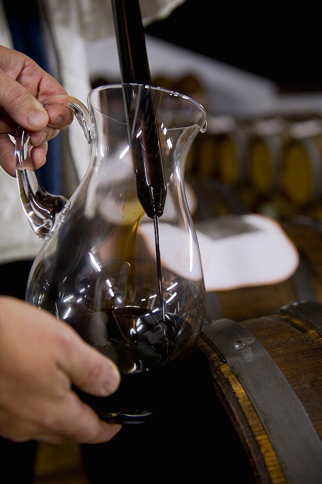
Work out how far the glass pitcher rim at x=146, y=86 is from the glass jug at x=119, y=239. Give it in millimetres. Tell me briefly. It's about 106 millimetres.
Which of the glass jug at x=119, y=239 and the glass pitcher rim at x=146, y=86 is the physically bigger object? Tell me briefly. The glass jug is the bigger object.
